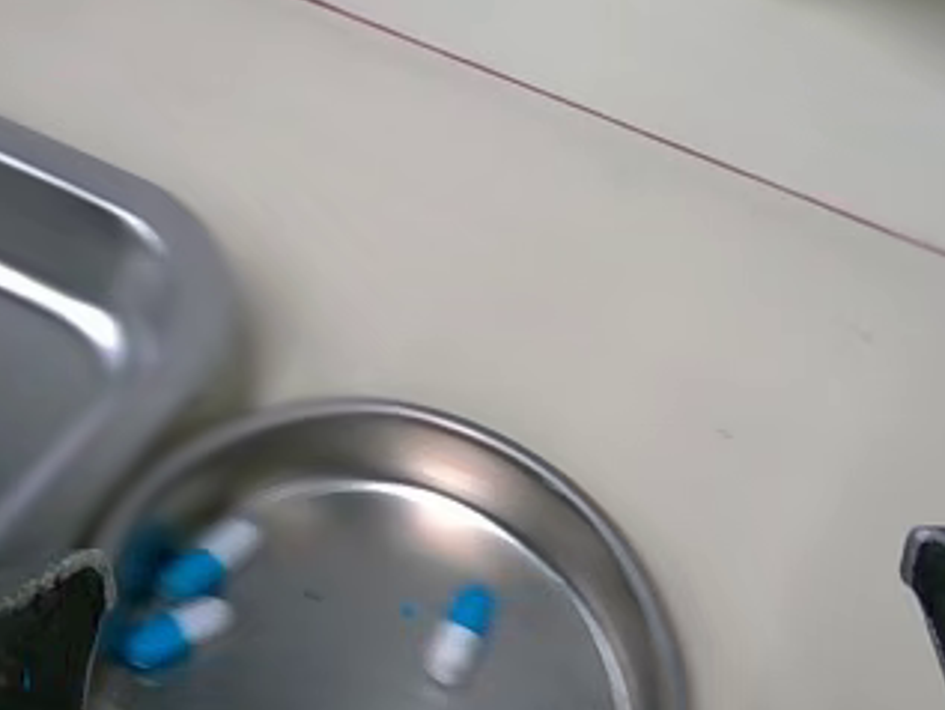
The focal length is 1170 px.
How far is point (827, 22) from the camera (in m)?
0.340
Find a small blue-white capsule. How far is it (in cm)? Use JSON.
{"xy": [454, 642], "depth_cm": 21.4}
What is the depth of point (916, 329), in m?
0.270
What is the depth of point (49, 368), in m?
0.257
